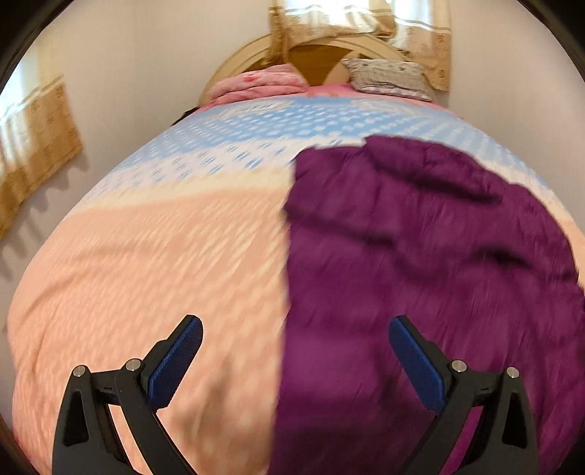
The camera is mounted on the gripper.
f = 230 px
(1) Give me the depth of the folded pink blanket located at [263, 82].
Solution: The folded pink blanket located at [263, 82] lies at roughly 39.7 inches from the camera.
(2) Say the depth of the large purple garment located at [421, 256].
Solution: The scene depth at the large purple garment located at [421, 256] is 6.6 inches.
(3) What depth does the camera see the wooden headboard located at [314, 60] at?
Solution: The distance from the camera to the wooden headboard located at [314, 60] is 46.8 inches.
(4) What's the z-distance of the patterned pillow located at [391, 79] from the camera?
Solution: In camera coordinates, the patterned pillow located at [391, 79] has a depth of 41.3 inches.
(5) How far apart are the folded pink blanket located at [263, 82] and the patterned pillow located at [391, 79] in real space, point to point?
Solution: The folded pink blanket located at [263, 82] and the patterned pillow located at [391, 79] sit about 32.6 inches from each other.
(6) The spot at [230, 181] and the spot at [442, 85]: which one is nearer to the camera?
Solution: In the comparison between the spot at [230, 181] and the spot at [442, 85], the closer to the camera is the spot at [230, 181].
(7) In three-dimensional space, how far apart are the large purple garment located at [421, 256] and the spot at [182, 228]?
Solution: Measured in 3D, the distance from the large purple garment located at [421, 256] to the spot at [182, 228] is 10.3 inches.
